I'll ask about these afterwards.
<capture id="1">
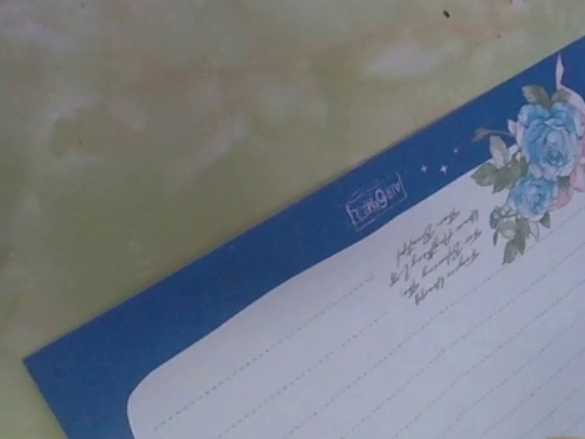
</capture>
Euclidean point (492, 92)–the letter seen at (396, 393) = 3.1 inches.
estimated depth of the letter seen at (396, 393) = 5.5 inches.
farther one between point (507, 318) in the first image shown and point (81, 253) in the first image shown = Point (507, 318) in the first image shown.
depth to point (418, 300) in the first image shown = 5.6 inches.
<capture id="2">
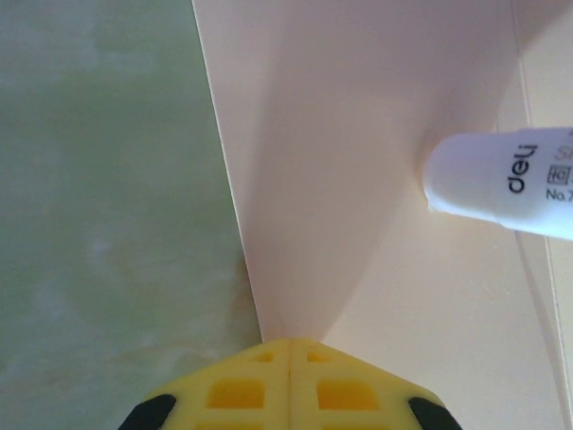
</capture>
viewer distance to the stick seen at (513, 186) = 3.3 inches.
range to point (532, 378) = 5.1 inches.
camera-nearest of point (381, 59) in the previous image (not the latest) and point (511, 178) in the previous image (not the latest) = Point (381, 59) in the previous image (not the latest).
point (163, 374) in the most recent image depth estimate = 3.3 inches.
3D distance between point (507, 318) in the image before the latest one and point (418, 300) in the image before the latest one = 1.3 inches.
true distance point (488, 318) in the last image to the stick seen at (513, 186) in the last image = 2.2 inches.
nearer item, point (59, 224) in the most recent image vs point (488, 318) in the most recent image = Point (59, 224) in the most recent image.
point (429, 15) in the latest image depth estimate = 4.4 inches.
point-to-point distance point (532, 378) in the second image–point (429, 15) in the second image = 5.0 inches.
